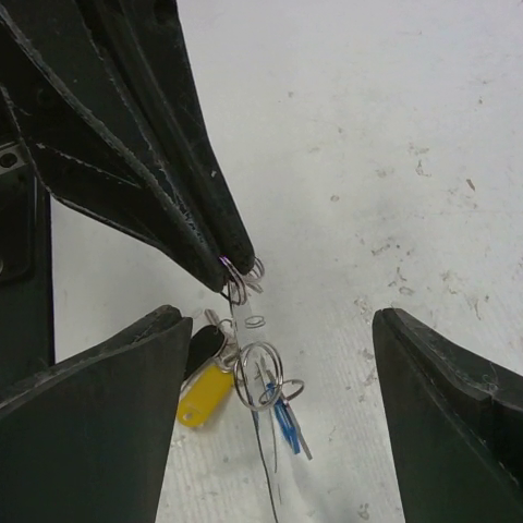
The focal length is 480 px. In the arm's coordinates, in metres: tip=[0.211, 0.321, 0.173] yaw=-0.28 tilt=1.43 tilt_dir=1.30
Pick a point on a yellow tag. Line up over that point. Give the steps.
Yellow tag: pixel (206, 392)
Spot straight below the gripper: (317, 436)
Gap right in the picture ≈ -0.073 m
Gap up in the picture ≈ 0.028 m
Picture right, in the arm's axes = (cos(yaw), sin(yaw)) = (cos(-0.28), sin(-0.28)) = (0.961, -0.276)
Picture up, in the arm's axes = (-sin(yaw), cos(yaw)) = (0.276, 0.961)
Move = gap right * picture right + gap up * picture up = -0.073 * (0.961, -0.276) + 0.028 * (0.276, 0.961) = (-0.062, 0.047) m
Goal = tip + move = (0.211, 0.321) + (-0.062, 0.047) = (0.149, 0.368) m
Distance to move = sqrt((-0.062)^2 + 0.047^2) = 0.078 m
Already lined up (within 0.02 m)? 0.078 >= 0.02, so no
